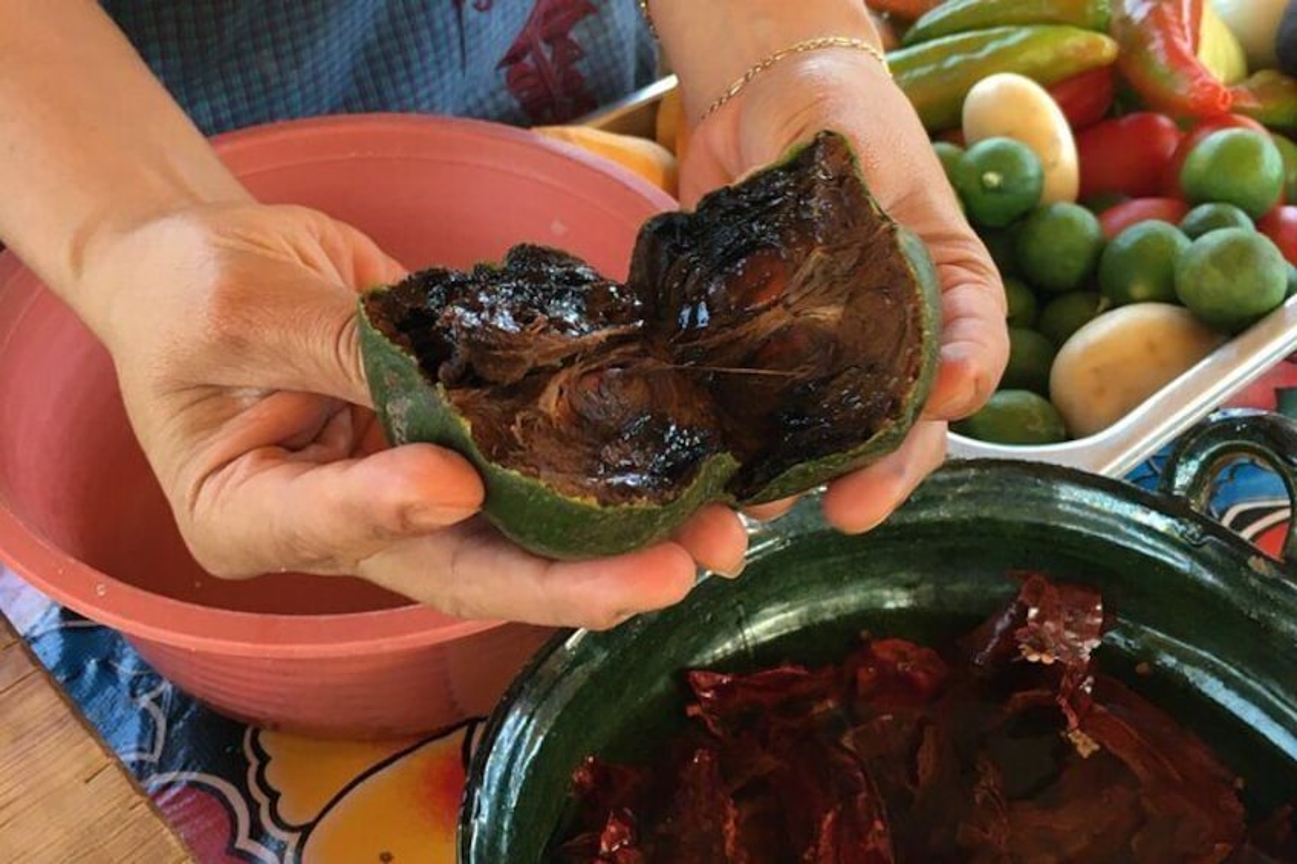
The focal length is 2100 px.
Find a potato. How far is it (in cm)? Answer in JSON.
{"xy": [1124, 361], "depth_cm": 84.6}
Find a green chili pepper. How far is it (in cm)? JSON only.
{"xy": [991, 55], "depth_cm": 96.1}
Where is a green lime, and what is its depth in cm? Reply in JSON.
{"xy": [1014, 419], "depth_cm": 83.9}
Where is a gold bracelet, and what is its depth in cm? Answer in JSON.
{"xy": [789, 52], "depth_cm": 73.8}
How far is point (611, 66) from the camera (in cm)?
100.7
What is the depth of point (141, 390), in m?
0.670
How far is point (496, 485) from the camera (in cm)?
58.9
